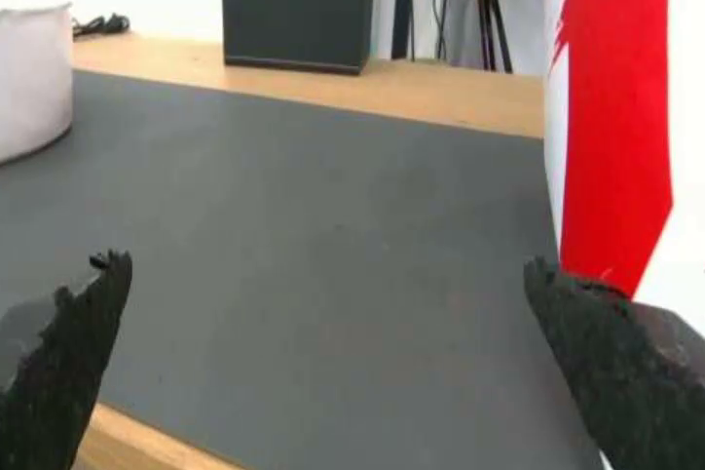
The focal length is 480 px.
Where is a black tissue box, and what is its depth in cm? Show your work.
Pixel: (289, 19)
Endpoints: (223, 16), (370, 23)
Apparent span = √((370 − 223)² + (23 − 16)²) = 147 px
Actual span ≈ 20.8 cm
Distance from the camera = focal length × actual span ÷ apparent span = 480 × 20.8 ÷ 147 = 67.9 cm
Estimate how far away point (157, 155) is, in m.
0.437
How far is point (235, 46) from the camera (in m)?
0.692
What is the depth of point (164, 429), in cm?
20.6
